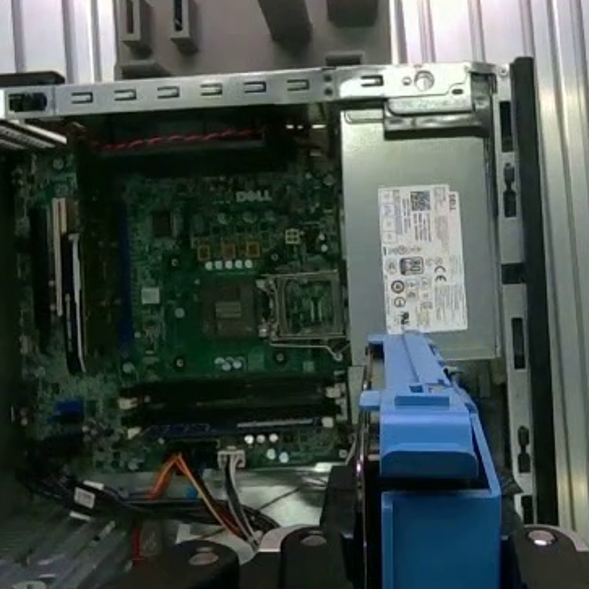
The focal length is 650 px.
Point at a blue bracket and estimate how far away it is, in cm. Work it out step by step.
Pixel: (440, 521)
Endpoints: (387, 488), (495, 476)
Size in pixels = sqrt((495 - 387)**2 + (488 - 476)**2) = 109 px
Actual size ~ 2.1 cm
Depth = focal length * actual size / size in pixels = 650 * 2.1 / 109 = 12.5 cm
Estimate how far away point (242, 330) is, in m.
0.477
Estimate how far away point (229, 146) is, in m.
0.340
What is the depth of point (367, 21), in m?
0.495
